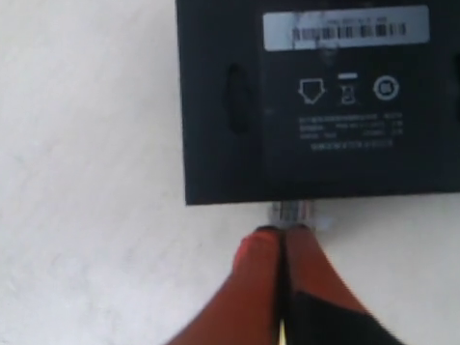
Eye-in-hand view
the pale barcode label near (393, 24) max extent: 3.6 cm.
